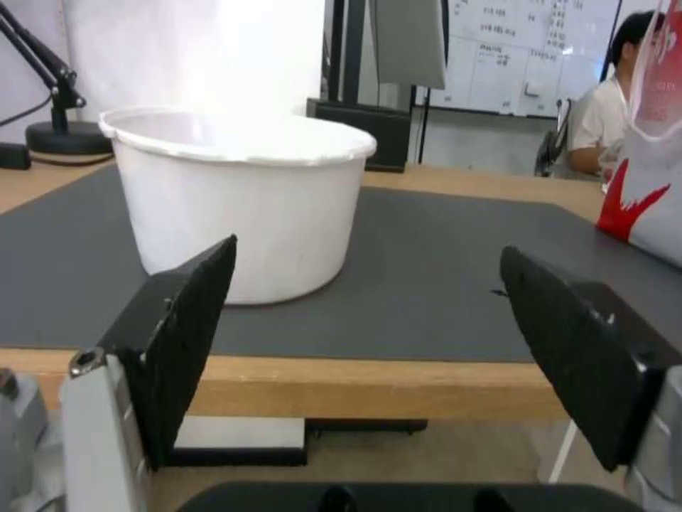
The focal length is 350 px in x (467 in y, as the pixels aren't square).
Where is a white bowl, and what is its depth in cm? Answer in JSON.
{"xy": [242, 199], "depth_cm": 23.1}
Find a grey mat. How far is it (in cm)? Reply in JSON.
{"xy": [426, 270], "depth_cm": 35.9}
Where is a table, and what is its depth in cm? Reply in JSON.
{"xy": [370, 387], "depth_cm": 23.3}
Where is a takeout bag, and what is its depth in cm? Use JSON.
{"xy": [650, 178], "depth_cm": 44.1}
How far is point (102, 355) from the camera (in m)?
0.076
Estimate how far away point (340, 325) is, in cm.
27.1
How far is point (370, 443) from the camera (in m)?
1.289
